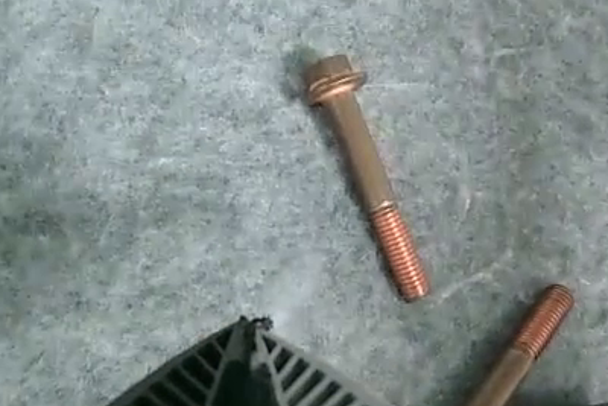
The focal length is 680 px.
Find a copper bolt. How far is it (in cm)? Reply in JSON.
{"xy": [333, 81], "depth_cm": 19.6}
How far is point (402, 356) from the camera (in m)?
0.198
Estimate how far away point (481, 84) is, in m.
0.231
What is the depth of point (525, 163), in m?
0.228
